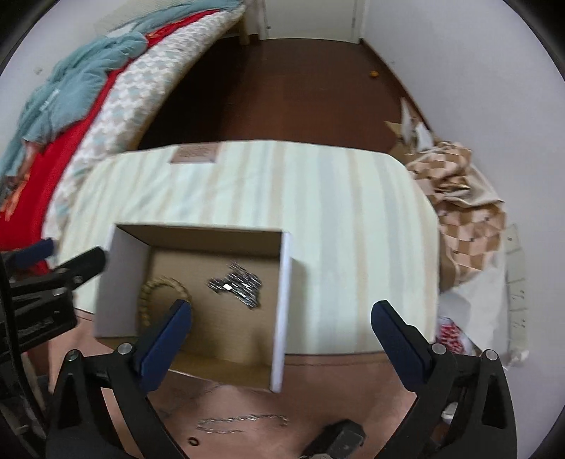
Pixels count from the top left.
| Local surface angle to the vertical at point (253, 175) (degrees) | 89 |
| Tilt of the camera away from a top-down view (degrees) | 22 |
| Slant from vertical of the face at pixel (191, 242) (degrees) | 3 |
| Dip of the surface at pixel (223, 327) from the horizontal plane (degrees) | 0 |
